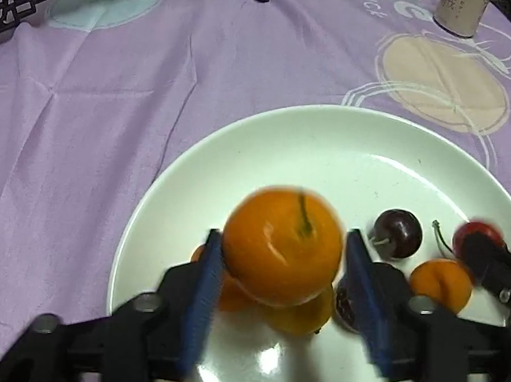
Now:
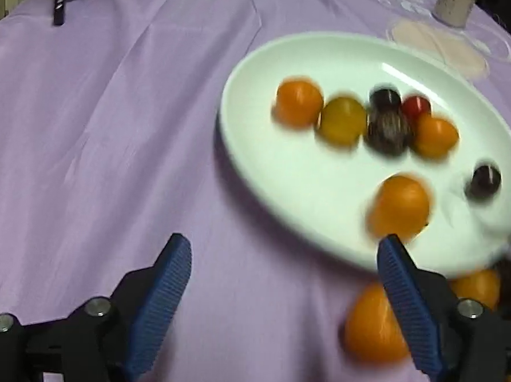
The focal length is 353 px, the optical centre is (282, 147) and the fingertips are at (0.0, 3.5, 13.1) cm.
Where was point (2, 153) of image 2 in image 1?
out of view
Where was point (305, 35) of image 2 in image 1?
[254, 116]
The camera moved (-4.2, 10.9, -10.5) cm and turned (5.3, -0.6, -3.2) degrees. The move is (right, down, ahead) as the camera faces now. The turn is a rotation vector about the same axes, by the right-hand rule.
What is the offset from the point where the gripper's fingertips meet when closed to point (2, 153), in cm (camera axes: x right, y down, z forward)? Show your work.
Same point in image 1: out of view, so can't triangulate
Estimated depth ≈ 20.9 cm
Right of the camera ≈ -21.8 cm
Down from the camera ≈ 0.5 cm
From the fingertips = (right, down, depth) − fingertips = (-21.8, 0.5, 20.9) − (0.0, 3.5, 13.1) = (-21.8, -3.0, 7.8) cm
Between the fingers? no
